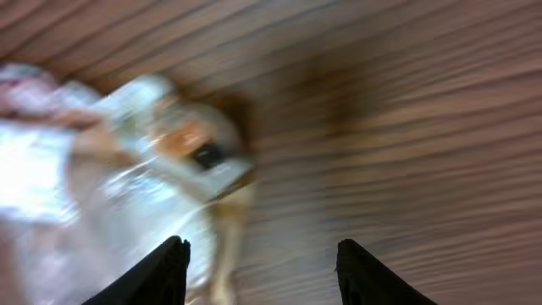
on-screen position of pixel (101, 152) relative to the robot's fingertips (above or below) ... above
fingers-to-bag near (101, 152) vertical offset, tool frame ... 0.015 meters up
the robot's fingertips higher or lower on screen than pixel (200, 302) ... higher
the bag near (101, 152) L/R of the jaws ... left
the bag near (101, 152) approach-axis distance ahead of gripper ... 0.049 meters
